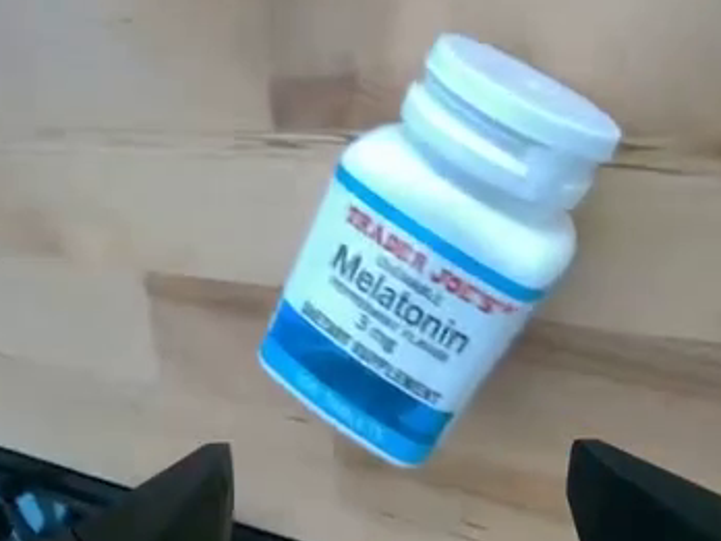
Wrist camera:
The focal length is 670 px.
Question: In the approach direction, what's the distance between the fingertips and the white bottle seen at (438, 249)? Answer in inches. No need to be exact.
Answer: 1

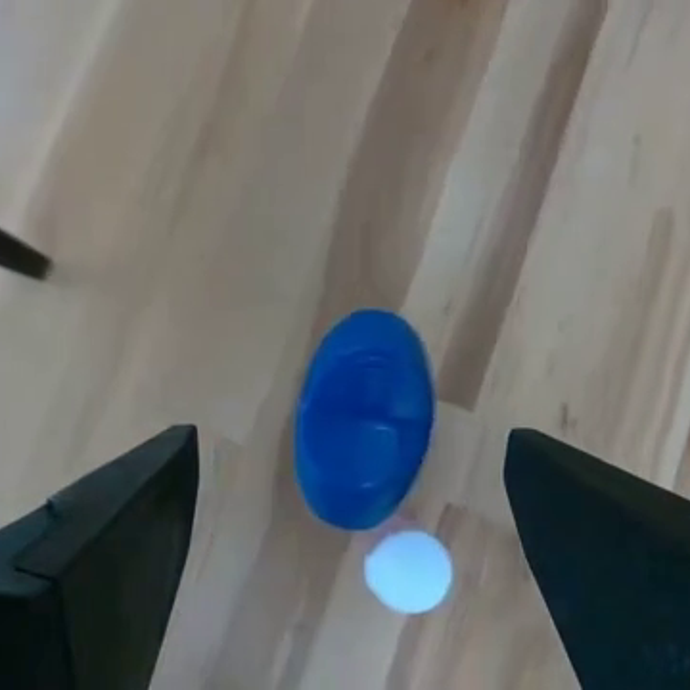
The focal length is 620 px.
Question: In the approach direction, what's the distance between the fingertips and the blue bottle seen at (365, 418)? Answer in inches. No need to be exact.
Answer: 3

